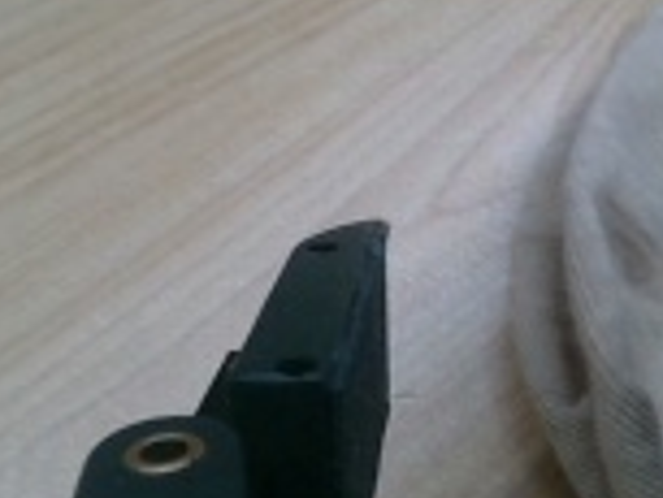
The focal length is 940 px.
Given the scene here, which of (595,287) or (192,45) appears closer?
(595,287)

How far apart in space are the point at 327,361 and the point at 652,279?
0.247ft

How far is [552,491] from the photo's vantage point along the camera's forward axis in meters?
0.132

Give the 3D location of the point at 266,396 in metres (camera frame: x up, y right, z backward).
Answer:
(-0.011, -0.005, -0.075)

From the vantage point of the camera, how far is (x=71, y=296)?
0.509 ft

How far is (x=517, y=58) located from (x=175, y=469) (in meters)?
0.129

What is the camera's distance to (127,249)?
15.9 cm

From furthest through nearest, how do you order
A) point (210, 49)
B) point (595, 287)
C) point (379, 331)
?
point (210, 49)
point (595, 287)
point (379, 331)

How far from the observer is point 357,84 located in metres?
0.176

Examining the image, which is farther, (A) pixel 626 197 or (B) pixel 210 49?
(B) pixel 210 49

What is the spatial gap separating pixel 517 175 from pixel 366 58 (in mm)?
39

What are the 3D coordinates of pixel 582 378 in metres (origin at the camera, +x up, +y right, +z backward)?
(-0.019, 0.037, -0.134)

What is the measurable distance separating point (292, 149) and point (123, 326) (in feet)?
0.139

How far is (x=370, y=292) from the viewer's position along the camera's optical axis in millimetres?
93

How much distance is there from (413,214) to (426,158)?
12mm

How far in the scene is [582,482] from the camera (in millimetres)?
130

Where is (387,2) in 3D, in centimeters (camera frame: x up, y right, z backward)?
(4.9, 1.2, -18.7)

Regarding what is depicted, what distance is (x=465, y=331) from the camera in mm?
147

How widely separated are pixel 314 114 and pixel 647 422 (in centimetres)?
8.4

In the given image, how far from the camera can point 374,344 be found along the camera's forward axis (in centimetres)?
9.7

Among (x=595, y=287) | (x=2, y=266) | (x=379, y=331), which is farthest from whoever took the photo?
(x=2, y=266)

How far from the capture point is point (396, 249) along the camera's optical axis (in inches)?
6.13

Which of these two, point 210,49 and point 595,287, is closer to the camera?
point 595,287
